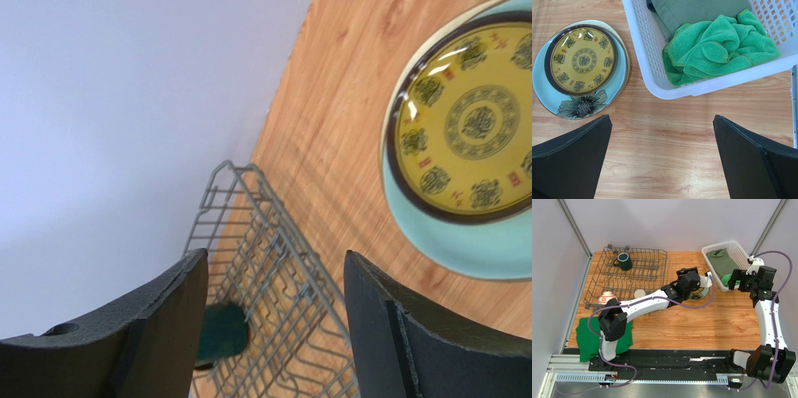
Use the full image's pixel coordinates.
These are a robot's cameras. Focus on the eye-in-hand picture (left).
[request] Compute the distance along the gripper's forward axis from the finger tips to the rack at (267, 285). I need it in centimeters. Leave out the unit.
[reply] 18.4
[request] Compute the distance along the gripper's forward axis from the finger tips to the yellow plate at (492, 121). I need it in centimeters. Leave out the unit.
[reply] 14.4
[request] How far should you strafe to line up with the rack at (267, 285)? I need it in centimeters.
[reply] 1.6 left
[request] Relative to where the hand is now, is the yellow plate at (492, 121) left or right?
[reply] right
